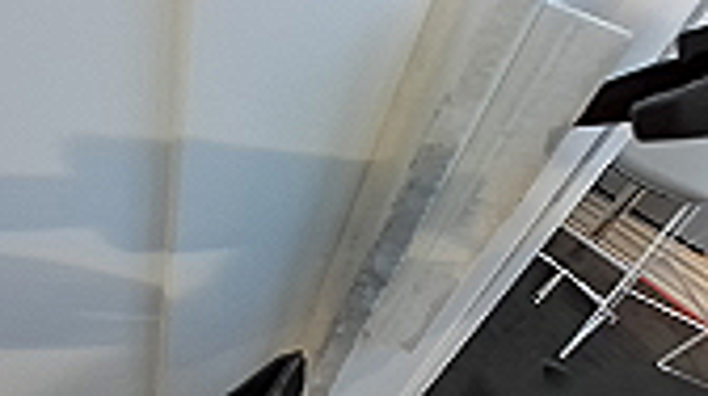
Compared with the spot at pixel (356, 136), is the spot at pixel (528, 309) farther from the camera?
Yes
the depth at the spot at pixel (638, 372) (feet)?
~5.2 ft
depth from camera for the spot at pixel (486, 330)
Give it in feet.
~5.0 ft
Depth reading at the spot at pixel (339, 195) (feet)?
~0.5 ft
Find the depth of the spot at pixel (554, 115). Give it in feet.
~0.5 ft
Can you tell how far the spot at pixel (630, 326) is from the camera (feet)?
~6.0 ft
